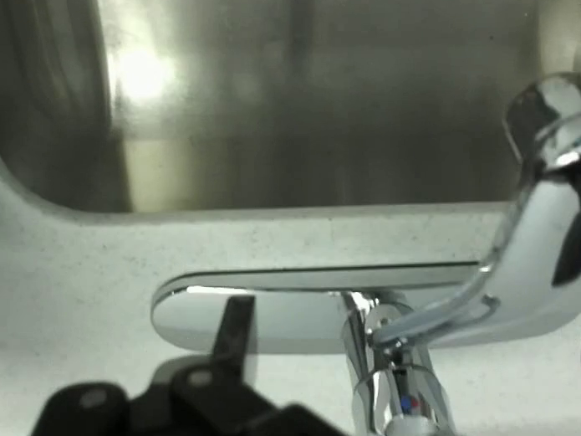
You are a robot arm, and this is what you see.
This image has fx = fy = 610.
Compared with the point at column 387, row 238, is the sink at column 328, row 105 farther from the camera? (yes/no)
yes

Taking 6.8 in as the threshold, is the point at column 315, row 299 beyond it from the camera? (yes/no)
yes

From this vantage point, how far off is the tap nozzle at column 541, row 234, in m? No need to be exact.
0.14

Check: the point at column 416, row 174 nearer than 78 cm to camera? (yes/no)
yes

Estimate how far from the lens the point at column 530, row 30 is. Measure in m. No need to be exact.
0.41

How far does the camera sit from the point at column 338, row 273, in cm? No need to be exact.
34

